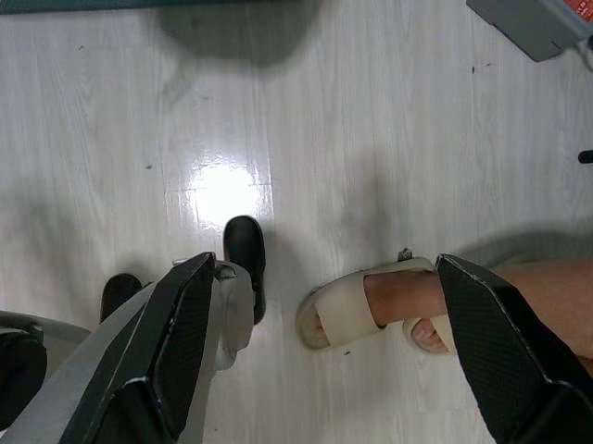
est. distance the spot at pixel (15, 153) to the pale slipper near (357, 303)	25 in
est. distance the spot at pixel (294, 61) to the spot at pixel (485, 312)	25 in
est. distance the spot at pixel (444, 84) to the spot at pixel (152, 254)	24 in
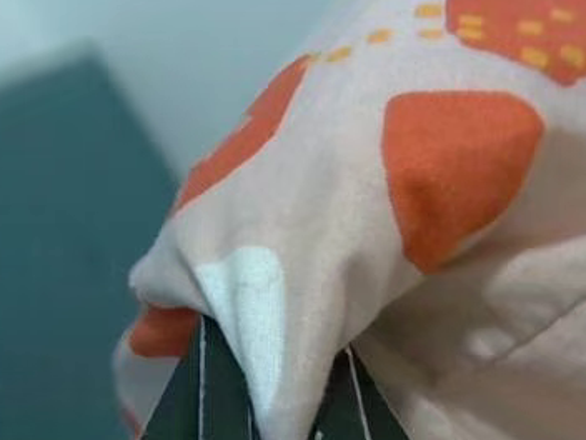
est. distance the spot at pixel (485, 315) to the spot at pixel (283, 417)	2 in
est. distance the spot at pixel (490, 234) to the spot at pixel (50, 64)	31 in
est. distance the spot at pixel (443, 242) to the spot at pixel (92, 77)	31 in
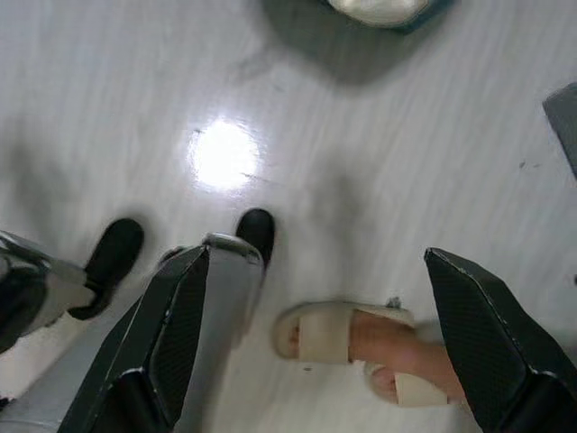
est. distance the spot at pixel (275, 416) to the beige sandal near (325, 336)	8 in
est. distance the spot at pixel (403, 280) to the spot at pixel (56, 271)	22 in
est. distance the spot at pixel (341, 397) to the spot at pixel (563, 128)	25 in
